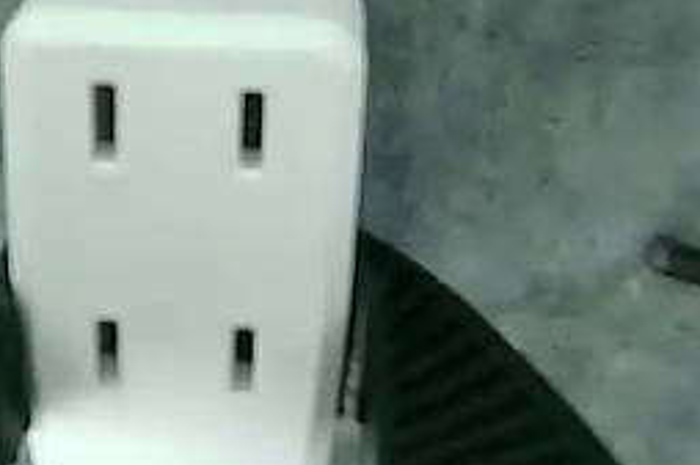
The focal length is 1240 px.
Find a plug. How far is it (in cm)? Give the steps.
Pixel: (183, 92)
Opposite edges: (8, 239), (352, 251)
Apparent size = sqrt((352 - 8)**2 + (251 - 239)**2) = 344 px
True size ~ 3.0 cm
Distance = focal length * true size / apparent size = 1240 * 3.0 / 344 = 10.8 cm
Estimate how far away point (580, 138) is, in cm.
13.0
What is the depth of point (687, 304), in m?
0.138
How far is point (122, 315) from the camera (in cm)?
11.3
